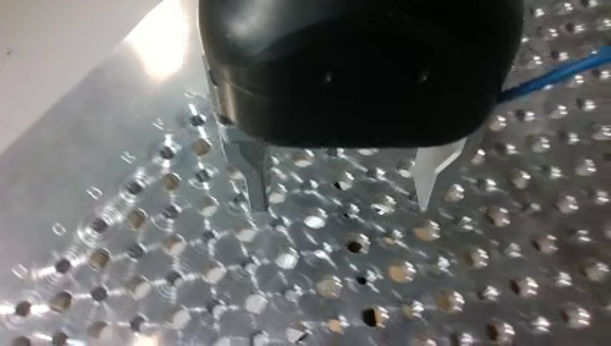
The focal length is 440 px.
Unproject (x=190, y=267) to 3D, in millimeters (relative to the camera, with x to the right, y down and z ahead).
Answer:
(-46, 31, 170)

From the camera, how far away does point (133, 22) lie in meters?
0.222

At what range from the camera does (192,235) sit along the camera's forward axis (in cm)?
17.6

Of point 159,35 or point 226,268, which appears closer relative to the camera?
point 226,268

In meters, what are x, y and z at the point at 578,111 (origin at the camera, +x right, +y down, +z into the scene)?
(0.119, -0.033, 0.194)

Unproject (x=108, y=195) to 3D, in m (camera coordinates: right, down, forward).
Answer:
(-0.084, 0.004, 0.183)

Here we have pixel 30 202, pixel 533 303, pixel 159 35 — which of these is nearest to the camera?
pixel 533 303

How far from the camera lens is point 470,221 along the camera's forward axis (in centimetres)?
17.5

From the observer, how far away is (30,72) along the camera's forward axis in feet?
0.692

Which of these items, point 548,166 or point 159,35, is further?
point 159,35

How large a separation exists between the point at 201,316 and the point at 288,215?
51mm

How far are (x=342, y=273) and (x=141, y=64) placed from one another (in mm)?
138

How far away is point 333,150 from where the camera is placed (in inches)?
7.41

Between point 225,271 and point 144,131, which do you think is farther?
point 144,131

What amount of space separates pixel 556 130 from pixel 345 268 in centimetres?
11.1

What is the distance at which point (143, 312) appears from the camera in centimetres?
16.4

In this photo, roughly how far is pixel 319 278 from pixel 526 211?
88 millimetres

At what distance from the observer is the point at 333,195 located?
0.595ft

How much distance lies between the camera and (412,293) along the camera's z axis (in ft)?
0.540

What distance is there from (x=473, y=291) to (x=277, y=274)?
74 mm

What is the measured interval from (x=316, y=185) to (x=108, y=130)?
3.80 inches

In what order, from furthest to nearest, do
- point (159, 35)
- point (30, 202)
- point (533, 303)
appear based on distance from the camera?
point (159, 35)
point (30, 202)
point (533, 303)

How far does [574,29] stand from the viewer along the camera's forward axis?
8.39 inches
